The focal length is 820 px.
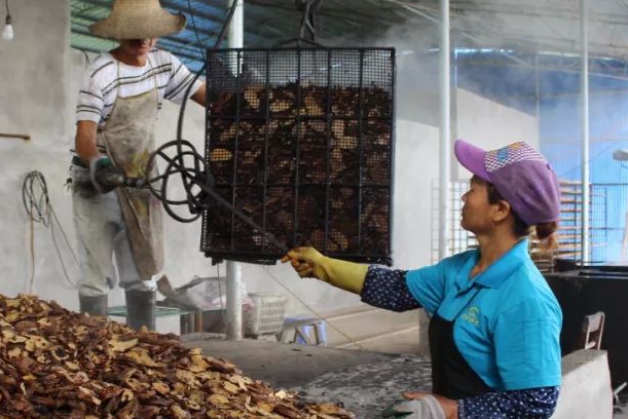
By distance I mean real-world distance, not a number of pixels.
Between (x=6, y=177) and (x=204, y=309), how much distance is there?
229 centimetres

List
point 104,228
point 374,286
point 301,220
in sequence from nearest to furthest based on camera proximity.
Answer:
point 374,286
point 301,220
point 104,228

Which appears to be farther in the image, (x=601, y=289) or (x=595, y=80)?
(x=595, y=80)

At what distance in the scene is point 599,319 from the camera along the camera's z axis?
500 cm

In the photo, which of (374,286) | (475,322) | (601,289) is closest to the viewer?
(475,322)

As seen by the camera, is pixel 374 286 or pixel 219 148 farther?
pixel 219 148

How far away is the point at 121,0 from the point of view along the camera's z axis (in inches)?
152

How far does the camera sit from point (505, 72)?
75.5 feet

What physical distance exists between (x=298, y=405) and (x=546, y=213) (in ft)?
4.16

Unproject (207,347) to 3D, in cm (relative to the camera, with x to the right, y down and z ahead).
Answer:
(-58, 76, 445)

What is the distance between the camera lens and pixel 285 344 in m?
4.62

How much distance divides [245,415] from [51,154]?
607 centimetres

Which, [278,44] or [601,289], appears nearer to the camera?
[278,44]

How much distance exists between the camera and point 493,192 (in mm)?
2258

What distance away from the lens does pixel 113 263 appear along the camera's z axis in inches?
161

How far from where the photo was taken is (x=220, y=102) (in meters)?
3.45

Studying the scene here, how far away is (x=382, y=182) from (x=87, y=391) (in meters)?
1.52

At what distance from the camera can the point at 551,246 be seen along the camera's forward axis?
1184 centimetres

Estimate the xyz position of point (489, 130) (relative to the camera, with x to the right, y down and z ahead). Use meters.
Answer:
(3.72, -1.67, 17.99)

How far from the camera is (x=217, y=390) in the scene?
281 cm

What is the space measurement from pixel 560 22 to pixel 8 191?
12437 millimetres

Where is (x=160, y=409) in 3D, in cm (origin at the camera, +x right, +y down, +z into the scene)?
(-47, 62, 250)

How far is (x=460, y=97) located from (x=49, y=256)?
31.9 feet
